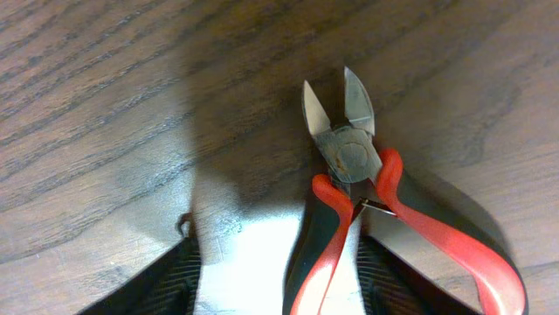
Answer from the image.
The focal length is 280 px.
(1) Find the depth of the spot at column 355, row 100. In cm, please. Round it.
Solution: Approx. 7 centimeters
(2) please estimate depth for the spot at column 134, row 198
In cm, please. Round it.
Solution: Approx. 9 centimeters
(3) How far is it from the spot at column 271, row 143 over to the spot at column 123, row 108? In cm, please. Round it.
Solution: Approx. 4 centimeters
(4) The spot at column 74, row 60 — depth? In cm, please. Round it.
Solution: Approx. 8 centimeters
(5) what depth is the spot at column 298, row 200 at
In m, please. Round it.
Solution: Approx. 0.09 meters
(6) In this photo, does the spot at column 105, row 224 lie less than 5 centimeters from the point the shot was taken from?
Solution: No
